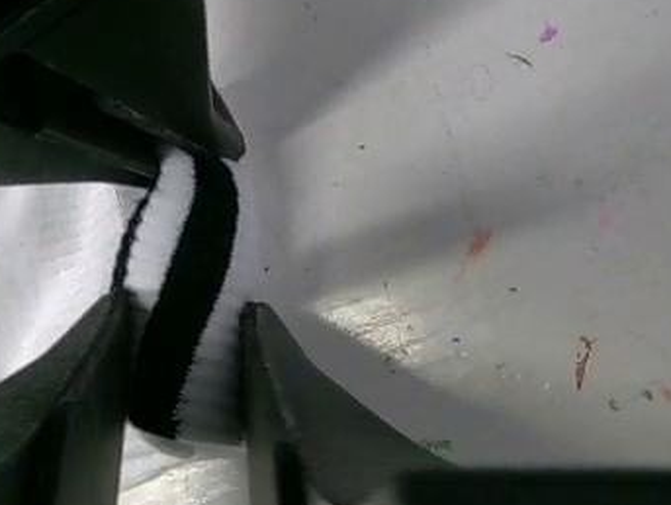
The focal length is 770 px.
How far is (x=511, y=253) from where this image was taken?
0.480 feet

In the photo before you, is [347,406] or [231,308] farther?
[231,308]

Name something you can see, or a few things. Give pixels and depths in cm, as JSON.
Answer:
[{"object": "striped cuff", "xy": [186, 282], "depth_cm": 14.3}]

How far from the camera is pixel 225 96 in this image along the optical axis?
171mm

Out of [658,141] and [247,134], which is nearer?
[658,141]

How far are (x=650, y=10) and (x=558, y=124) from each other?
0.025 m

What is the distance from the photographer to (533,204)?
14.6 centimetres

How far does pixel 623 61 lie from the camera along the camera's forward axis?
146 millimetres

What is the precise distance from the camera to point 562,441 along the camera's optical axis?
138mm

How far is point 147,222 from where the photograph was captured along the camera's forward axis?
14.6 centimetres

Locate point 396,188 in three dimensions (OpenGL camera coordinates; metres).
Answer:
(0.012, 0.013, -0.155)

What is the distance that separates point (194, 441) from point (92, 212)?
63mm

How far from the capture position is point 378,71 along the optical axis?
16.0 centimetres

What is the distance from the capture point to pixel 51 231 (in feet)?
0.568

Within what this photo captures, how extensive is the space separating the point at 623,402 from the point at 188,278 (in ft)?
0.256

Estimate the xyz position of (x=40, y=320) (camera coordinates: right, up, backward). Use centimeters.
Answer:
(-6.8, -1.6, -17.1)

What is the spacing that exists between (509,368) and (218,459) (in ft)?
0.199

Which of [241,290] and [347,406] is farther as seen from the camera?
[241,290]
